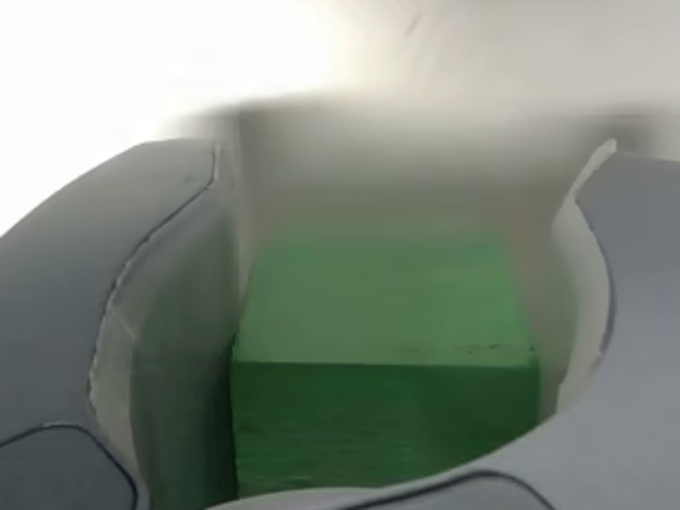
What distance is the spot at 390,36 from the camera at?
15.3 cm

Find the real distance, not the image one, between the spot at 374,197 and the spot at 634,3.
5.5 cm

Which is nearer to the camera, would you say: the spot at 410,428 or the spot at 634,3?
The spot at 410,428

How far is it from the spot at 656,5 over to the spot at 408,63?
4.2 cm

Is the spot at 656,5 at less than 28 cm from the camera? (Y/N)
Y

